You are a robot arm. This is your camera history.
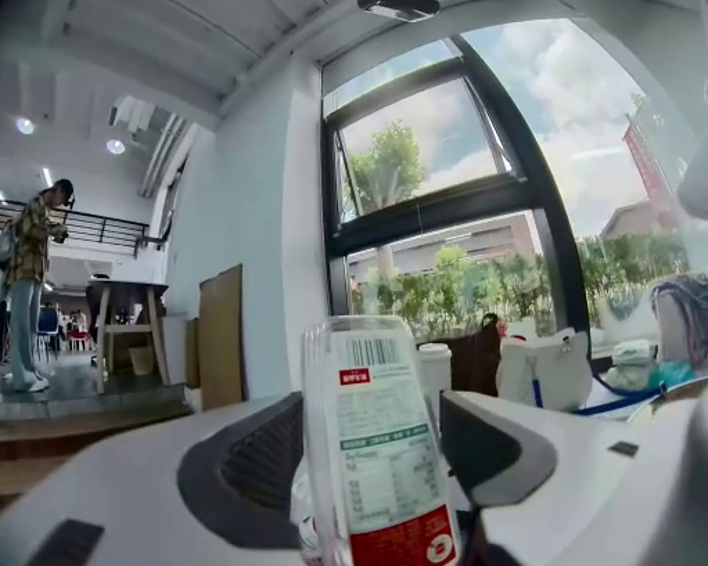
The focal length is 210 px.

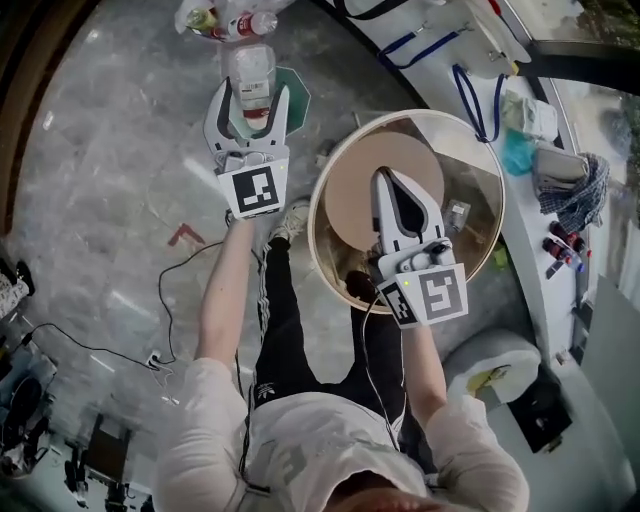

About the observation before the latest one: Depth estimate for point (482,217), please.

~67.8cm

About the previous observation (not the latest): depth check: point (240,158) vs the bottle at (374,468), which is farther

point (240,158)

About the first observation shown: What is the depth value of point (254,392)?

~83.9cm

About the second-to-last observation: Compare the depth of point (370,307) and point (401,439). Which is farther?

point (370,307)

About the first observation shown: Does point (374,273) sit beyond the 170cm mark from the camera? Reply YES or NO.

NO

